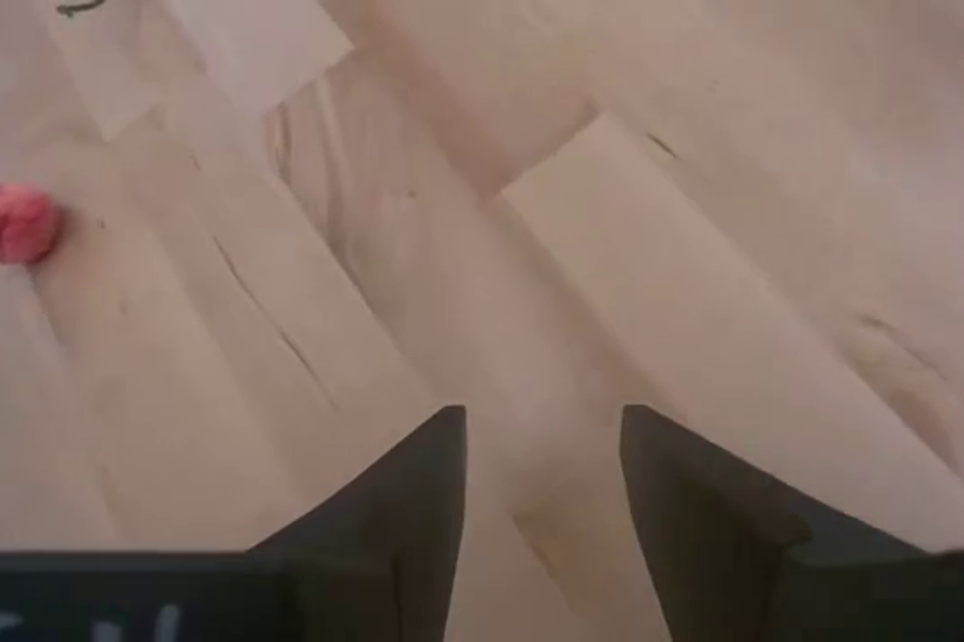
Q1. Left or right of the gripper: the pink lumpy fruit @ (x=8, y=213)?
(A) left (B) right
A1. A

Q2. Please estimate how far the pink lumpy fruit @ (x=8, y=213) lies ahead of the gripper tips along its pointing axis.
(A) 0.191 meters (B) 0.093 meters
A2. B

